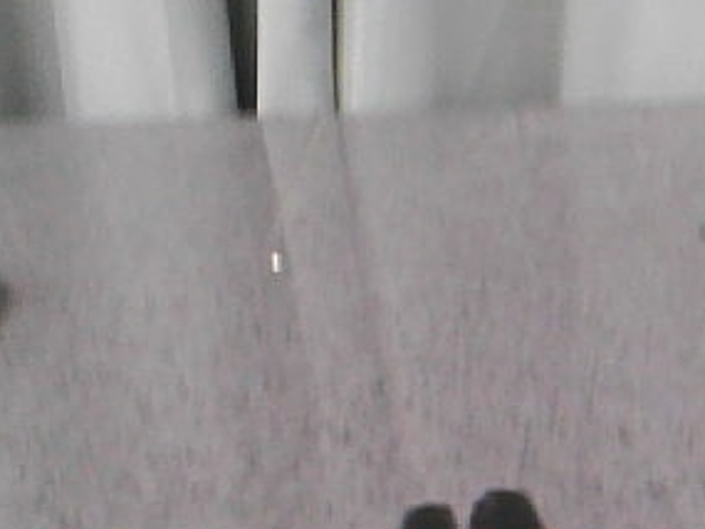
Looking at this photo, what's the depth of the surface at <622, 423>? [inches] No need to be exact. Looks like 13 inches.
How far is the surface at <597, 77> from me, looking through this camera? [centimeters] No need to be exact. I'd say 67 centimeters.
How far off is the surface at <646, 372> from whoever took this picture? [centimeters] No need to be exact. Around 36 centimeters.
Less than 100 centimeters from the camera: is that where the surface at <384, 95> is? Yes.
